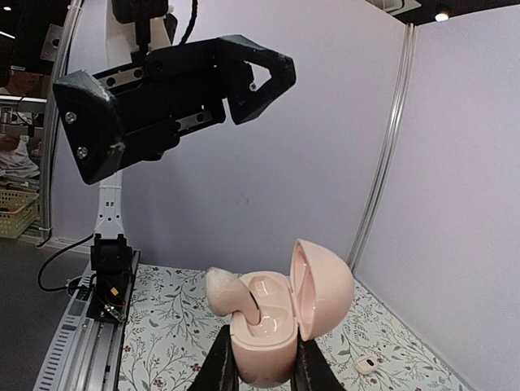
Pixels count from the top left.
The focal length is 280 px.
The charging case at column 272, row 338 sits 71 mm from the camera.
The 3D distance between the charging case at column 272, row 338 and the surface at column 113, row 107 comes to 95 mm.
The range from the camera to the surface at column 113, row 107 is 90 mm.
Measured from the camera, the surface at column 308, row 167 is 826 mm away.
